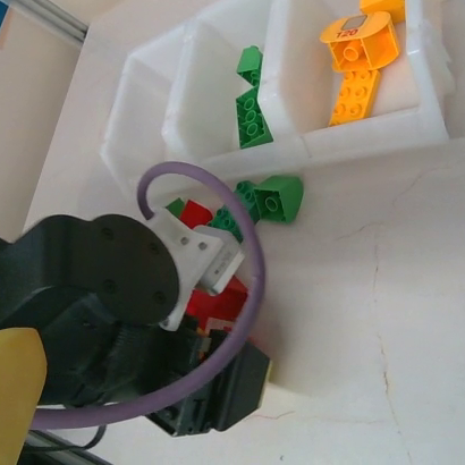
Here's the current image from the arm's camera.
You're trying to reach the small yellow lego at pixel (362, 42). Move left or right? Tell me briefly.
Answer: I'd say right.
How far ahead along the tool axis is the small yellow lego at pixel (362, 42) from the TCP, in m? Tell me briefly.
Answer: That'd be 0.303 meters.
In the gripper's frame of reference, is the small yellow lego at pixel (362, 42) up or down from the jaws' axis, and how much, in m? Tell me briefly.
Answer: 0.020 meters up in the wrist view.
